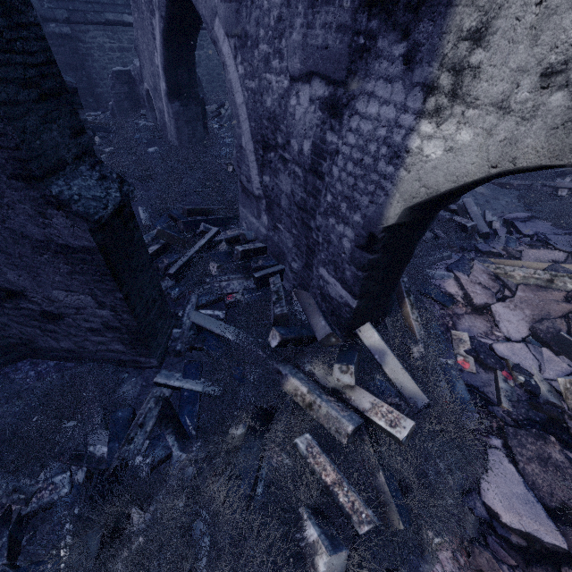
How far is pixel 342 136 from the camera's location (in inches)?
104

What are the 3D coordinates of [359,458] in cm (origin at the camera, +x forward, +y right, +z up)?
(273, 70, -164)

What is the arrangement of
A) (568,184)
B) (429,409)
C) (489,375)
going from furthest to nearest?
(568,184), (489,375), (429,409)

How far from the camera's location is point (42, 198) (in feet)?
6.75

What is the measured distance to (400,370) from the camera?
11.0 ft

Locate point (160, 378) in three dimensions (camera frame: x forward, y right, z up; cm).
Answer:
(337, -148, -109)

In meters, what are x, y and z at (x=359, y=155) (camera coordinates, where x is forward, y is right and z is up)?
(2.50, 0.65, 1.15)

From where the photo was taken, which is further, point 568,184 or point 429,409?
point 568,184

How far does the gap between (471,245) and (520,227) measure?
1.76 metres

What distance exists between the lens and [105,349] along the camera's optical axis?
3.37m

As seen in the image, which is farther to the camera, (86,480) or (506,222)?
(506,222)

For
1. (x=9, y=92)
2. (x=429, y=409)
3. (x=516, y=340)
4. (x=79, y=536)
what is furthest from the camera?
(x=516, y=340)

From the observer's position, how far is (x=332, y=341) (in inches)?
134

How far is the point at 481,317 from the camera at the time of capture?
4613mm

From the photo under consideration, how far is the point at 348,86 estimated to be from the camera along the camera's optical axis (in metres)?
2.39

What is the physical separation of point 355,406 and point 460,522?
1226 millimetres

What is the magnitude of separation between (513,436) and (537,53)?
356 cm

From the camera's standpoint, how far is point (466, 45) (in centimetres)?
161

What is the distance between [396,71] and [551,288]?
15.9 feet

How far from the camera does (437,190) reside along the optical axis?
2008 millimetres

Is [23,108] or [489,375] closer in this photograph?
[23,108]

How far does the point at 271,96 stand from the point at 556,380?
5.05m

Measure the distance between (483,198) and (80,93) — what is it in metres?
14.9
